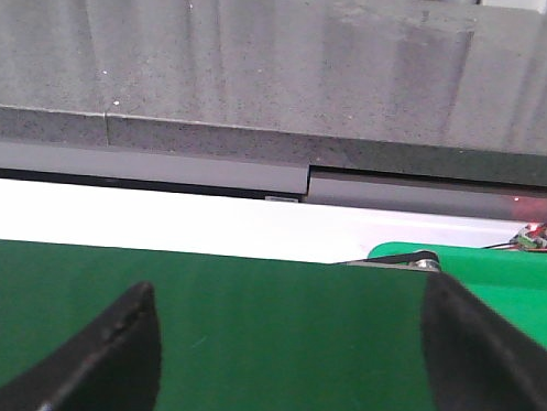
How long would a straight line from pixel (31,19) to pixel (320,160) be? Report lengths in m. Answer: 0.494 m
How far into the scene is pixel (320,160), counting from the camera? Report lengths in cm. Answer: 58.6 cm
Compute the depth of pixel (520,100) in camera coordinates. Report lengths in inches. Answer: 26.8 in
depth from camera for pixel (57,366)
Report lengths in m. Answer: 0.082 m
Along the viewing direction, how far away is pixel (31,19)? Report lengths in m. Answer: 0.778 m
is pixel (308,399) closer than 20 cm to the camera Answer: Nope
